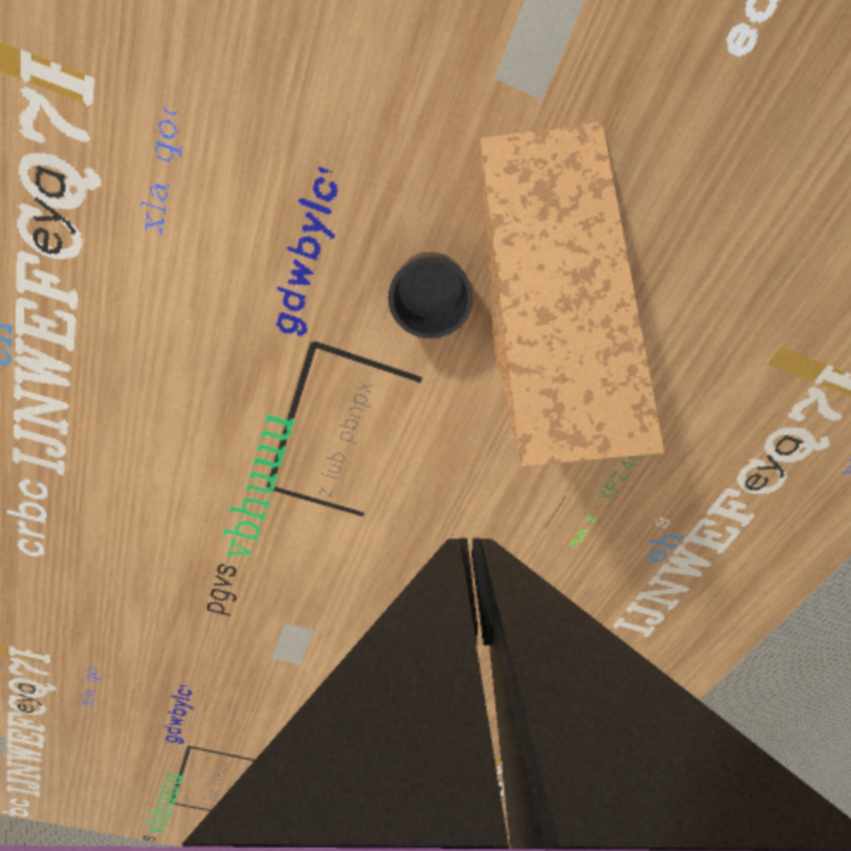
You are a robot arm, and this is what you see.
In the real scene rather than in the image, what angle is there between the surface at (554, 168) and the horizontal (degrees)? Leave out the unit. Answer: 44
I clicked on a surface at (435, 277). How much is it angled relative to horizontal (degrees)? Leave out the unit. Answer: 0
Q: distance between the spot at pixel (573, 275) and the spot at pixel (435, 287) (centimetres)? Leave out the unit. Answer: 6
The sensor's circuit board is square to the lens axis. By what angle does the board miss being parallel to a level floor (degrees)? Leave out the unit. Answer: 33
